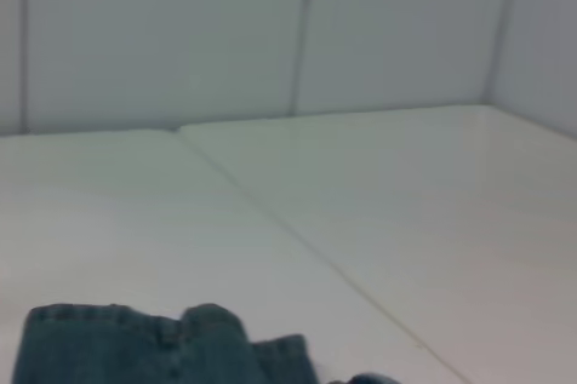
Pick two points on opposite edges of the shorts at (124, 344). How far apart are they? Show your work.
Physical size ≈ 20.2 cm
Edge pixels: (21, 344), (304, 344)
Size in pixels = 304 - 21 = 283 px
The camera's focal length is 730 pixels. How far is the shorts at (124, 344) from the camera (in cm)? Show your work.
Distance from the camera = focal length · physical size / size in pixels = 730 · 20.2 / 283 = 52.1 cm
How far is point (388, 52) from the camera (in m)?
1.086
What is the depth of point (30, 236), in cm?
66.4
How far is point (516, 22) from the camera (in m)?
1.149
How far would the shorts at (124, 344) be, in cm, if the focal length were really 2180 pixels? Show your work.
Distance from the camera = focal length · physical size / size in pixels = 2180 · 20.2 / 283 = 155.6 cm
